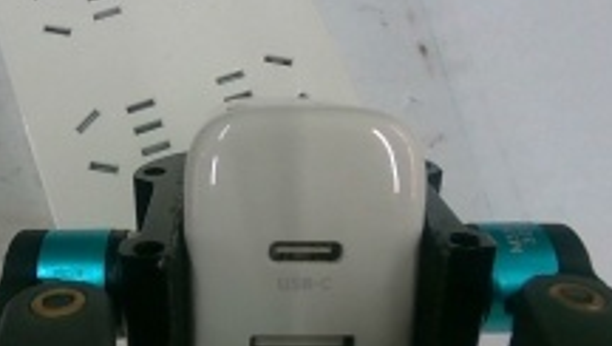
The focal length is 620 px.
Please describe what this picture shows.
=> The picture shows a white charger with a USB-C port between the black jaws of a gripper with teal parts, above a pale surface bearing short dark bars.
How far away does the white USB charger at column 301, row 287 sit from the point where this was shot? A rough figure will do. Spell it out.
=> Nine centimetres.
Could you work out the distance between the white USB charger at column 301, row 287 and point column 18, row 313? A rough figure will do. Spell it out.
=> Four centimetres.
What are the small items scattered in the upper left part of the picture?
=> They are short, dark, bar-shaped marks or pieces on a pale surface.
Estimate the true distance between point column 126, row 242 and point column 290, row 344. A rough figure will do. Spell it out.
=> Three centimetres.
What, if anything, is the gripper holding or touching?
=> The gripper appears to be holding a white charger with a port labelled USB-C.
